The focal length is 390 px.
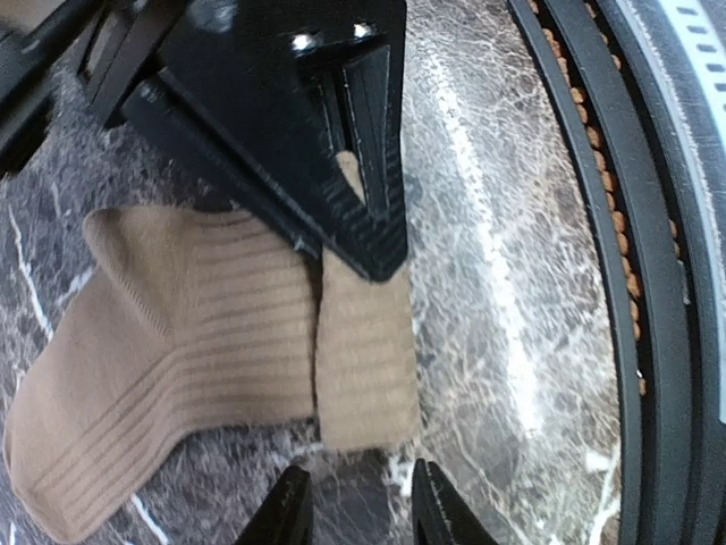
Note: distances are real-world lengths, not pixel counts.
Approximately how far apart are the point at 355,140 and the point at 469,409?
0.092m

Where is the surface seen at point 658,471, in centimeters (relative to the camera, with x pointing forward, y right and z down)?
(11.5, 13.0, 8.4)

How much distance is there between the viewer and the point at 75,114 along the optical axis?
135mm

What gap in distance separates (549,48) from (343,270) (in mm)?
120

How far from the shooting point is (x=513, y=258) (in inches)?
4.81

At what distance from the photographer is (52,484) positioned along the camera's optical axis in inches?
5.22

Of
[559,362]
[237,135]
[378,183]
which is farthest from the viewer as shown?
[559,362]

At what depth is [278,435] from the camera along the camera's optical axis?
0.414 ft

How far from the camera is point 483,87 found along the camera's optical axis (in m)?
0.124

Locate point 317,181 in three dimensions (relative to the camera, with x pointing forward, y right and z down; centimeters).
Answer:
(8.0, -0.8, -1.9)

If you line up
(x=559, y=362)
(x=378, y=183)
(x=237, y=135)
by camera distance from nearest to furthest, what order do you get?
(x=237, y=135)
(x=378, y=183)
(x=559, y=362)

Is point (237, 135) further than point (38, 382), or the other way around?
point (38, 382)

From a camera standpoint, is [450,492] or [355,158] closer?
[450,492]

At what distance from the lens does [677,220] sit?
4.70 inches

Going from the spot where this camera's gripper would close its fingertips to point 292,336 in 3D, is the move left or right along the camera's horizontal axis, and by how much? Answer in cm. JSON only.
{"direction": "left", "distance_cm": 2.2}

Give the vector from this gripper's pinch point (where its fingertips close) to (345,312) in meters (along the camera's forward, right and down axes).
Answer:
(0.010, -0.005, -0.044)

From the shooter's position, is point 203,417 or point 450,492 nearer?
point 450,492

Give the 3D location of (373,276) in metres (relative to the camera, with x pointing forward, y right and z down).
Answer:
(0.102, 0.005, 0.001)

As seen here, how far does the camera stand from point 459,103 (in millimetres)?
124

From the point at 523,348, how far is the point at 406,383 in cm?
4.6

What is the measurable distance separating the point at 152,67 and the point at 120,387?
0.119m

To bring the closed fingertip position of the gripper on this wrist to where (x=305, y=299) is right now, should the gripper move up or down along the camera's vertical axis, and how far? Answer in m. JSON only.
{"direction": "up", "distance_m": 0.046}

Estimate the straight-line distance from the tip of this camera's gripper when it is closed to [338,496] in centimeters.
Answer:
4.2

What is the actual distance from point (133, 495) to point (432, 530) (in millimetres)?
132

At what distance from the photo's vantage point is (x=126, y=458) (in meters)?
0.131

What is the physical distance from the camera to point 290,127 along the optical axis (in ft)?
0.227

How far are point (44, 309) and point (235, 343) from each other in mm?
98
